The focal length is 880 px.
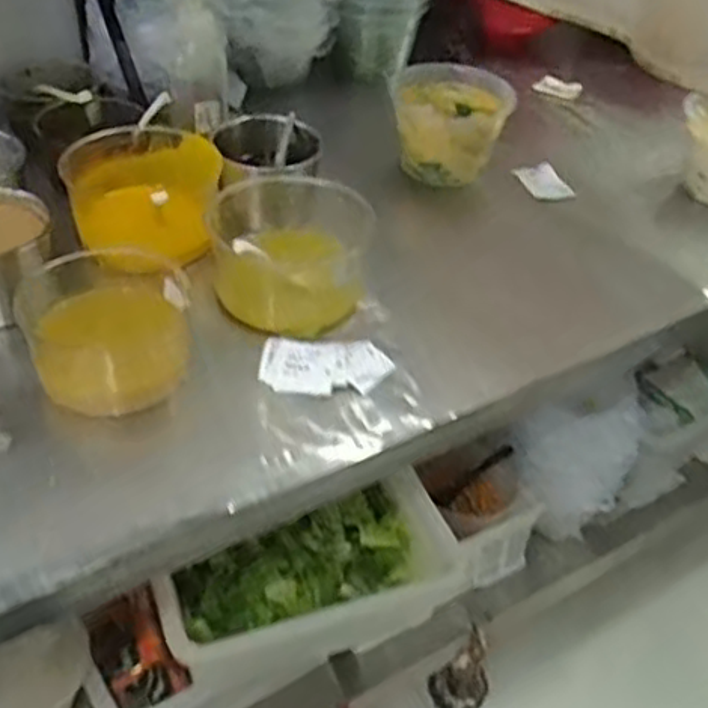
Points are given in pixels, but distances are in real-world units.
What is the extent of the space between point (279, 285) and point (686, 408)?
114.4 centimetres

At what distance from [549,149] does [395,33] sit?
31.9 centimetres

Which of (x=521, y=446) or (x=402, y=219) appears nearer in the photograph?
(x=402, y=219)

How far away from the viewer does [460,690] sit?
4.825 feet

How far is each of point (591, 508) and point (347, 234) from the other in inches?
30.21

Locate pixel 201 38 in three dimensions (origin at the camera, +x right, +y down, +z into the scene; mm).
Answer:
(-188, -388, 1076)

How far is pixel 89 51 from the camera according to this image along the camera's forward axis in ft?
4.141

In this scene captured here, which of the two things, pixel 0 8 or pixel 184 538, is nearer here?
pixel 184 538

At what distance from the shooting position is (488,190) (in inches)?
48.77

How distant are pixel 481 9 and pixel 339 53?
30.7 cm

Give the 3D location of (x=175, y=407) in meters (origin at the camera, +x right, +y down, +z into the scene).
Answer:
(-0.182, 0.054, 0.903)

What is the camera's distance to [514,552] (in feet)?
4.860

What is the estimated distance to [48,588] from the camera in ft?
2.288

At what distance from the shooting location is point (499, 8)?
1.560 metres

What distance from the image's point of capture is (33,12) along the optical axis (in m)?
1.240

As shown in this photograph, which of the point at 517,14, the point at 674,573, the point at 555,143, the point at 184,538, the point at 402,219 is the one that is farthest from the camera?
the point at 674,573

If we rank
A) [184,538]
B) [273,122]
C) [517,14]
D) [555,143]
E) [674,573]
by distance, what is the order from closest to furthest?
[184,538], [273,122], [555,143], [517,14], [674,573]

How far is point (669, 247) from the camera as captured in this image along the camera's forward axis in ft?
4.219

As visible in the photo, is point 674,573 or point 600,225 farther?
point 674,573

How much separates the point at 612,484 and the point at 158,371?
941 mm

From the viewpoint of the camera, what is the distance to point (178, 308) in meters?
0.883

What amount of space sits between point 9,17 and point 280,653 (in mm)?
943

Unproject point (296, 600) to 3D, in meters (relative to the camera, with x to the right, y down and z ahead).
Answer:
(-0.076, 0.325, 1.169)
